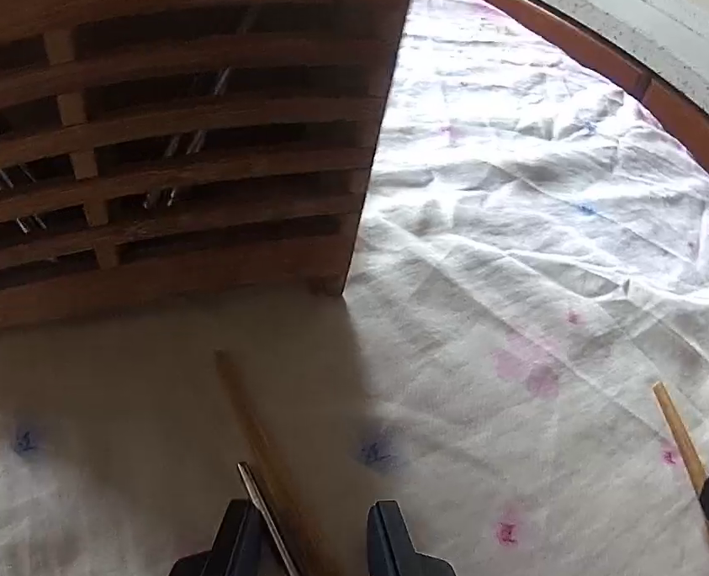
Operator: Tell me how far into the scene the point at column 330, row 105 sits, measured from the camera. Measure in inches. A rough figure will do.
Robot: Its depth is about 5 in.
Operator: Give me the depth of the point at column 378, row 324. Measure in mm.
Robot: About 165 mm.
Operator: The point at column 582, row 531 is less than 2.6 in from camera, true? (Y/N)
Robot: N
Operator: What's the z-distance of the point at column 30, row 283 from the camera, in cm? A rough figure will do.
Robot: I'd say 12 cm.
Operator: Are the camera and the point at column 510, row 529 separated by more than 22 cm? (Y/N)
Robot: N
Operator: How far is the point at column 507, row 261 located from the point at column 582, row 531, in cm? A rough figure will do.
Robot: My estimate is 10 cm.
